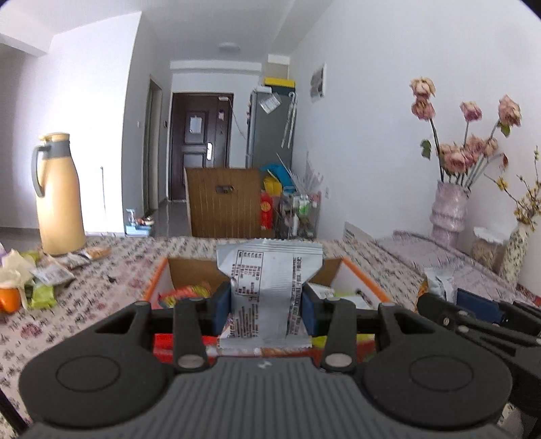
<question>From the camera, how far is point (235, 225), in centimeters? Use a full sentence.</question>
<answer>Point (235, 225) sits 126.5 centimeters from the camera.</answer>
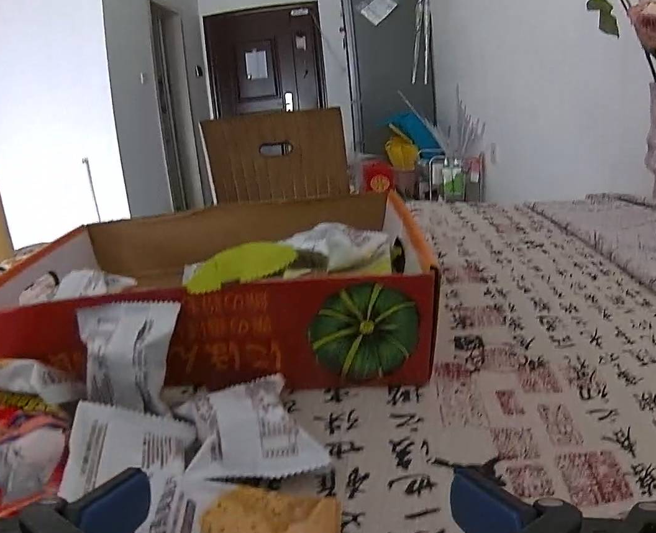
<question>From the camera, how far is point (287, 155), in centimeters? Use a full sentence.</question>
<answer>Point (287, 155) sits 125.8 centimeters from the camera.</answer>
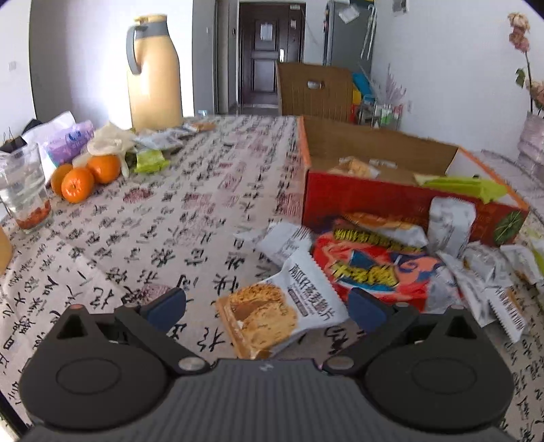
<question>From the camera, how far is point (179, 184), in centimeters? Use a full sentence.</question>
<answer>Point (179, 184) sits 33.6 centimeters from the camera.</answer>
